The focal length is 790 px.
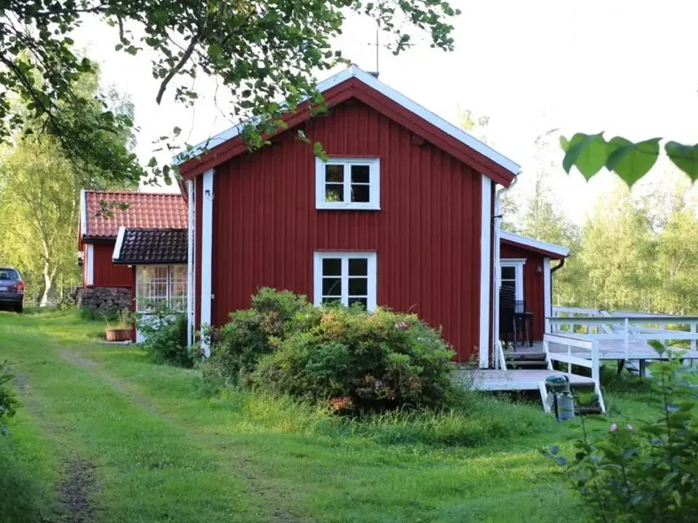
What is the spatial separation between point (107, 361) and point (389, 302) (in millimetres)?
5602

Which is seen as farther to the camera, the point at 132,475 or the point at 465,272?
the point at 465,272

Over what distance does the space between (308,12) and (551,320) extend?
39.5 feet

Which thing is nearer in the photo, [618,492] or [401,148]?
[618,492]

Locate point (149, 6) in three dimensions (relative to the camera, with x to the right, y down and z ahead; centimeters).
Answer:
(-156, -201, 627)

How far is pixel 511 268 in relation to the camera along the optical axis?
20.2 metres

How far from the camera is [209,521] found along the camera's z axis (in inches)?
215

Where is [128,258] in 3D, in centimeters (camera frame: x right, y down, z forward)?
(-580, -9, 2096)

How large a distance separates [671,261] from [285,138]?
115 ft

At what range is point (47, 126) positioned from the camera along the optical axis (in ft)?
24.3

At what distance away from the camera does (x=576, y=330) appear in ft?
65.9

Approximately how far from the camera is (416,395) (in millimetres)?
10105

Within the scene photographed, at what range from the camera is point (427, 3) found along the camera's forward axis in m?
6.91

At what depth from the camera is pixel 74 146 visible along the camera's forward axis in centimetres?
737

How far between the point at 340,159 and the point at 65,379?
6.65 meters

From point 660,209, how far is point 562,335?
34.7 meters

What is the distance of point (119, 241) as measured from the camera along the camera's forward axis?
22.4 meters

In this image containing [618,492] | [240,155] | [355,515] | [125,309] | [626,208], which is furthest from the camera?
[626,208]

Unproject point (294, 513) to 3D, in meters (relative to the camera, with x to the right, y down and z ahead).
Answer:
(-0.40, 1.86, 5.86)

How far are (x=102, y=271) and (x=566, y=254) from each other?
54.7 feet

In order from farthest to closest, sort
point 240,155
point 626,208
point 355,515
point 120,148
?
point 626,208 > point 240,155 > point 120,148 > point 355,515

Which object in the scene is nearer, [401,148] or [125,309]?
[401,148]

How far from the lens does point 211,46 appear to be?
5741 mm
